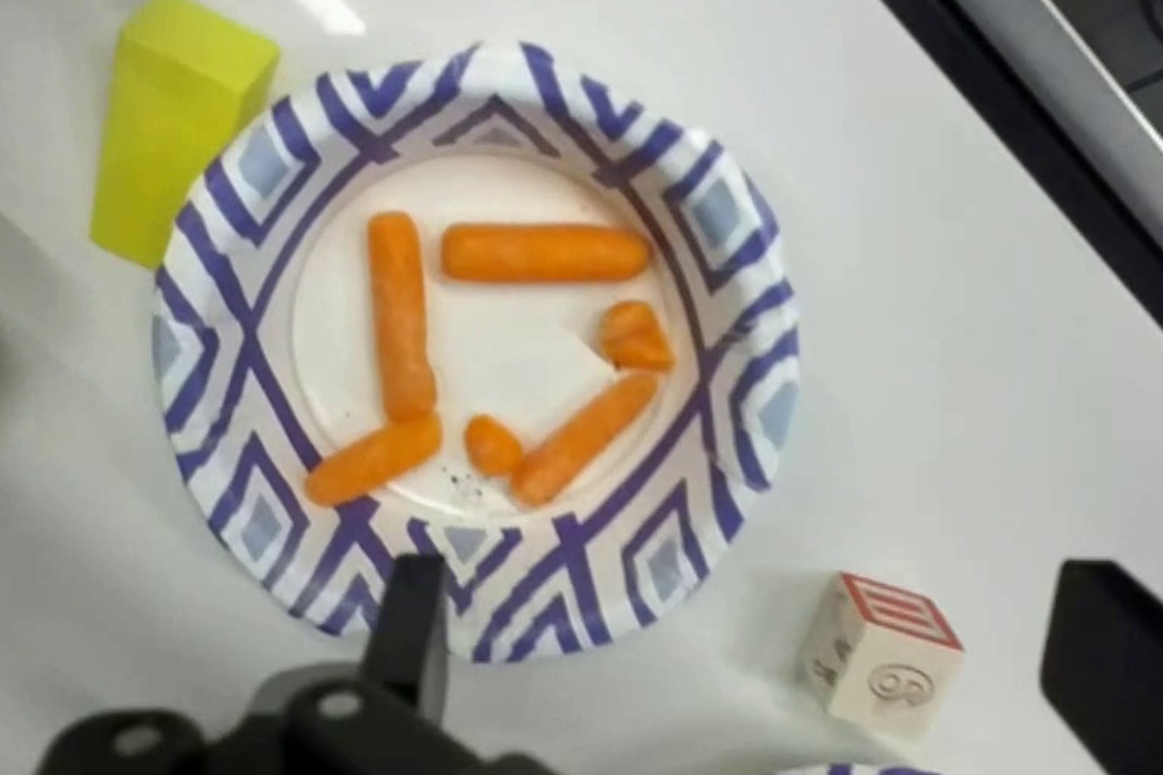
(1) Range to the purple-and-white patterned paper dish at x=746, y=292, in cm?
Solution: Depth: 25.2 cm.
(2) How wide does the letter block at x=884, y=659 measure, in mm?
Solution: roughly 39 mm
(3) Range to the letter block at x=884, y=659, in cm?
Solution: Its depth is about 29.8 cm.
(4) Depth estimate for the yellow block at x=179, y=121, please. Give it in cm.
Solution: Looks like 25.9 cm.
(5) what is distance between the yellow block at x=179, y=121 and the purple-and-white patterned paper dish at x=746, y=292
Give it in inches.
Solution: It comes to 5.3 in.
